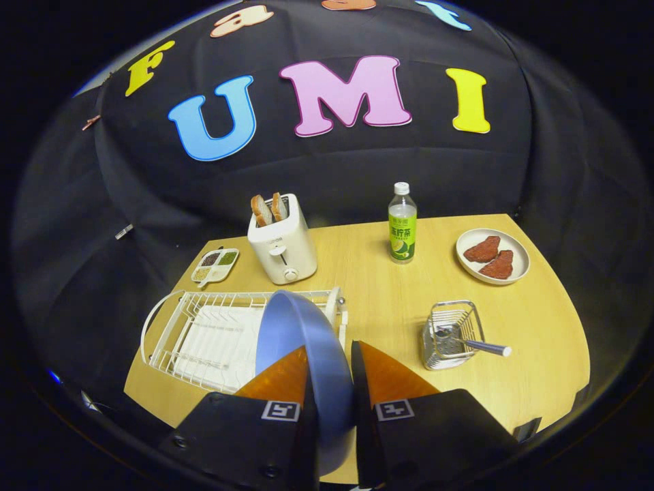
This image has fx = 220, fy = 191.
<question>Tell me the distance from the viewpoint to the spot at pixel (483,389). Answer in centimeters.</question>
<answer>It's about 22.2cm away.</answer>
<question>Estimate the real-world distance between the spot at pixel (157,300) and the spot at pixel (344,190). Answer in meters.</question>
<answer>1.046m or so.</answer>
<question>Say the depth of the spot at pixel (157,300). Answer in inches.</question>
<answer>33.0in.</answer>
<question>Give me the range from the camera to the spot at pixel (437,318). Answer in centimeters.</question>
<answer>Somewhere near 34.6cm.</answer>
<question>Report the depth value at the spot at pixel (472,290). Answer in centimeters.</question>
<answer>The depth is 40.0cm.</answer>
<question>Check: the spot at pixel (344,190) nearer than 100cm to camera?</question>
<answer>yes</answer>
